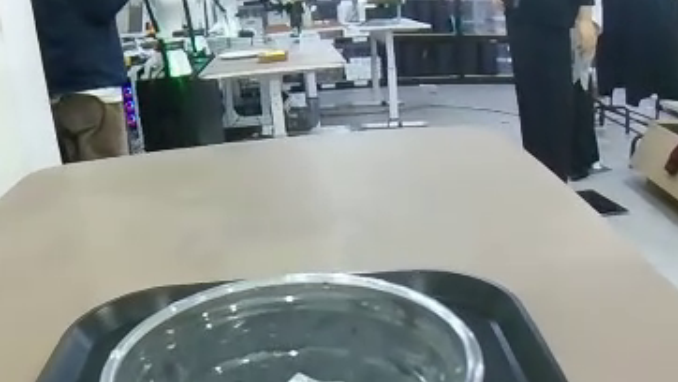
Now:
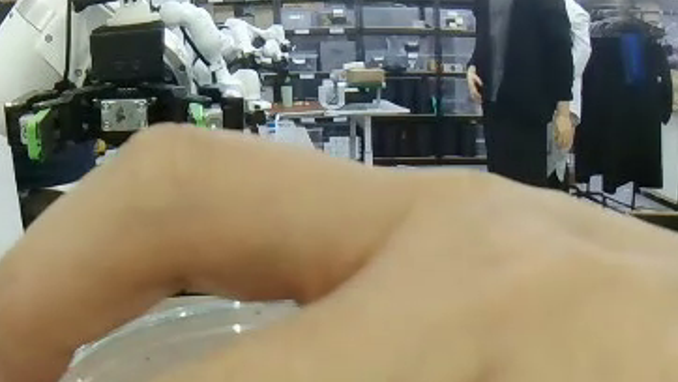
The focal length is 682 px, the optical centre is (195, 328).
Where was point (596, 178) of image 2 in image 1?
[619, 91]
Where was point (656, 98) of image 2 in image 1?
[676, 11]
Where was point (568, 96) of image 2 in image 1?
[590, 1]
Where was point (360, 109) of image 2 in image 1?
[381, 25]
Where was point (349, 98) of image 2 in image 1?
[369, 14]
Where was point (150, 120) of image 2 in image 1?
out of view
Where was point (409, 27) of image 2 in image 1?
out of view
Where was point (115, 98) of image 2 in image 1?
out of view
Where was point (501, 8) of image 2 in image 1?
out of view
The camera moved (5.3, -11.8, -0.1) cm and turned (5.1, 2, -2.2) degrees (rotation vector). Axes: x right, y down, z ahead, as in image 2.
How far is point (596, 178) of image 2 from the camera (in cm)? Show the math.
Same point in image 1: (619, 91)
Lens distortion: too large to triangulate
Depth by eye ≈ 405.6 cm
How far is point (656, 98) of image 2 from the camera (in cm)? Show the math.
Same point in image 1: (676, 11)
Lens distortion: too large to triangulate
Depth by eye ≈ 334.8 cm
